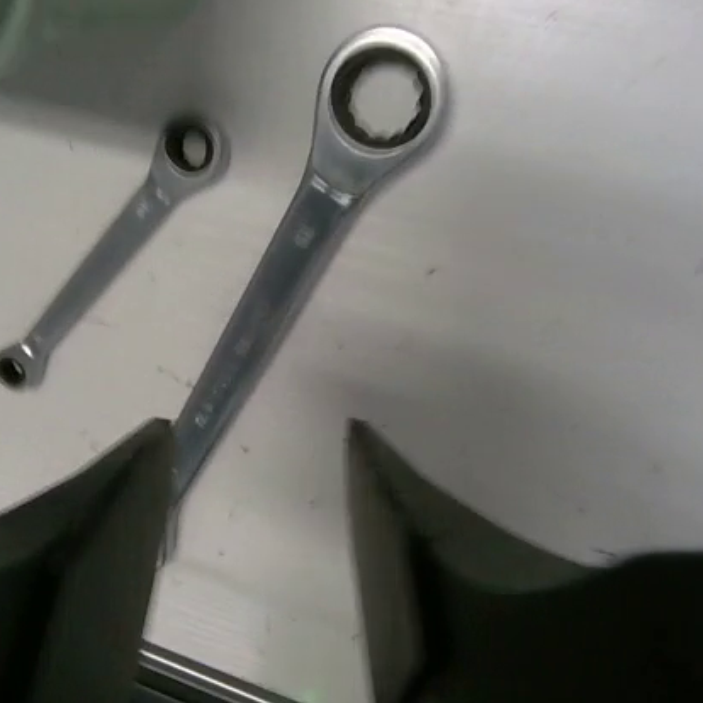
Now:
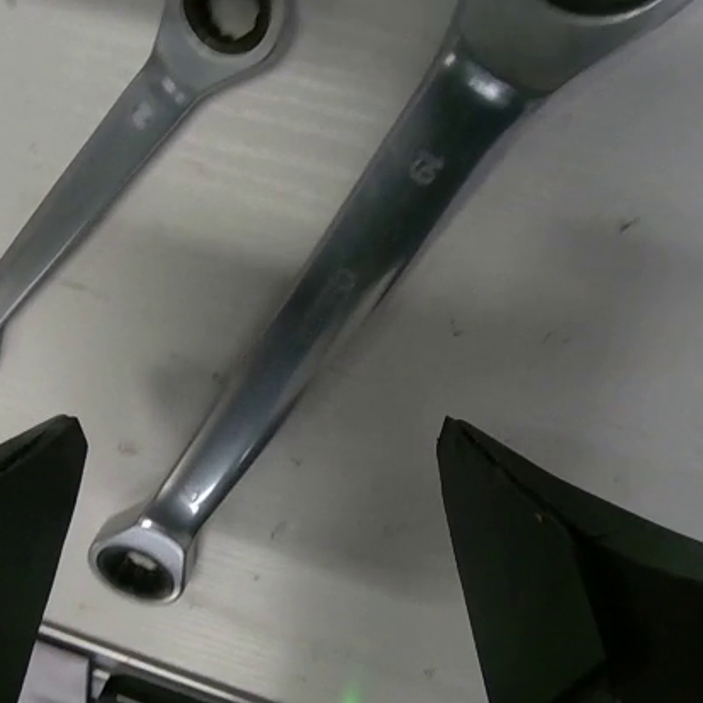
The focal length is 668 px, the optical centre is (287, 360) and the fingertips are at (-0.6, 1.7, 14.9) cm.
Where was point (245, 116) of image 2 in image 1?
[202, 211]
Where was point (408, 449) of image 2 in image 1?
[318, 435]
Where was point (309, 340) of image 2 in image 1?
[247, 355]
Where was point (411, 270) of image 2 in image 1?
[305, 303]
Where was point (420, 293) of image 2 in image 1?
[313, 318]
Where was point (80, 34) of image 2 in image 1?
[109, 165]
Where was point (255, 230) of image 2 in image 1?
[210, 281]
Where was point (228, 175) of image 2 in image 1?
[194, 247]
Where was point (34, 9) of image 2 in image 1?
[83, 152]
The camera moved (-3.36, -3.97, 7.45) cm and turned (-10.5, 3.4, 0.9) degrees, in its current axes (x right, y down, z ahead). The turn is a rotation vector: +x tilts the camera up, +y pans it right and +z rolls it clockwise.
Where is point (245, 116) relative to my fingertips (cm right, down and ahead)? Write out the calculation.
Match in image 1: (202, 211)
Lens distortion: small
Corrected for the turn = (202, 211) rotated by (10.5, -3.4, -0.9) degrees = (151, 75)
Parallax in x = 151 − 245 = -94 px
Pixels from centre = 151 − 287 = -136 px
Depth = (focal length × move right − pixels from centre × move ahead) ÷ parallax = (668 × (-3.36) − (-136) × 7.45) ÷ (-94) = (-2244.48 − (-1013.2)) ÷ (-94) = -1231.28 ÷ (-94) = 13.1 cm
Right of the camera = (x − centre x) × depth ÷ focal length = (245 − 287) × 13.1 ÷ 668 = -0.8 cm
Down from the camera = (y − centre y) × depth ÷ focal length = (116 − 360) × 13.1 ÷ 668 = -4.8 cm
From the fingertips = (right, down, depth) − fingertips = (-0.8, -4.8, 13.1) − (-0.6, 1.7, 14.9) = (-0.2, -6.5, -1.8) cm
If I closed now, would that point be between the fingertips? no
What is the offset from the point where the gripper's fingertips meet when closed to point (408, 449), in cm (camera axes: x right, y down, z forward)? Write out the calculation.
Match in image 1: (318, 435)
Lens distortion: small
Corrected for the turn = (318, 435) rotated by (10.5, -3.4, -0.9) degrees = (278, 312)
Parallax in y = 312 − 449 = -137 px
Pixels from centre = 312 − 360 = -48 px
Depth = (focal length × move down − pixels from centre × move ahead) ÷ parallax = (668 × (-3.97) − (-48) × 7.45) ÷ (-137) = (-2651.96 − (-357.6)) ÷ (-137) = -2294.36 ÷ (-137) = 16.7 cm
Right of the camera = (x − centre x) × depth ÷ focal length = (408 − 287) × 16.7 ÷ 668 = 3.0 cm
Down from the camera = (y − centre y) × depth ÷ focal length = (449 − 360) × 16.7 ÷ 668 = 2.2 cm
From the fingertips = (right, down, depth) − fingertips = (3.0, 2.2, 16.7) − (-0.6, 1.7, 14.9) = (3.6, 0.5, 1.8) cm
If I closed now, would that point be between the fingertips? maybe
